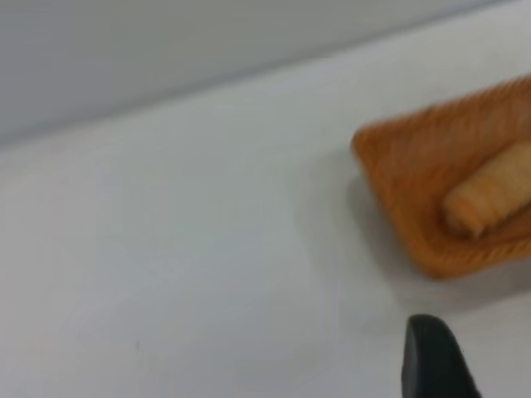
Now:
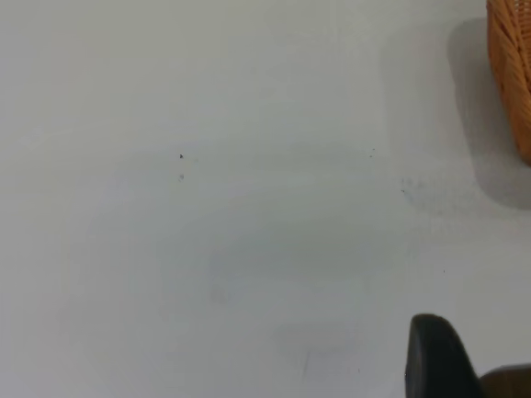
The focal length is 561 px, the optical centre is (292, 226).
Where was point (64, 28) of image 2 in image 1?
[27, 246]
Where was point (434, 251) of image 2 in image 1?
[377, 364]
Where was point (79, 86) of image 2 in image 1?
[48, 293]
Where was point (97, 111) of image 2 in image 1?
[68, 311]
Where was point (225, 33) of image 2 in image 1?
[166, 220]
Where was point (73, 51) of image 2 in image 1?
[37, 263]
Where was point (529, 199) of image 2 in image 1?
[440, 302]
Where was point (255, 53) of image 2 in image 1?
[195, 231]
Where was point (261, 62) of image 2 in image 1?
[200, 237]
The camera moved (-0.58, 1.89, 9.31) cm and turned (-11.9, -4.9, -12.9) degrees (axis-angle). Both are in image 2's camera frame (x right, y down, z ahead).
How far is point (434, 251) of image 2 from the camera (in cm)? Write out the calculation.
Same point in image 1: (377, 364)
Lens distortion: small
Corrected for the turn = (377, 364) rotated by (11.9, 4.9, 12.9) degrees = (403, 267)
Parallax in x = 403 − 434 = -31 px
Pixels from centre = 403 − 292 = 111 px
Depth = (focal length × move right − pixels from centre × move ahead) / parallax = (561 × (-0.58) − 111 × 9.31) / (-31) = (-325.38 − 1033.41) / (-31) = -1358.79 / (-31) = 43.8 cm
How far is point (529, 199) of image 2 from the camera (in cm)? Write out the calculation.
Same point in image 1: (440, 302)
Lens distortion: small
Corrected for the turn = (440, 302) rotated by (11.9, 4.9, 12.9) degrees = (482, 223)
Parallax in x = 482 − 529 = -47 px
Pixels from centre = 482 − 292 = 190 px
Depth = (focal length × move right − pixels from centre × move ahead) / parallax = (561 × (-0.58) − 190 × 9.31) / (-47) = (-325.38 − 1768.9) / (-47) = -2094.28 / (-47) = 44.6 cm
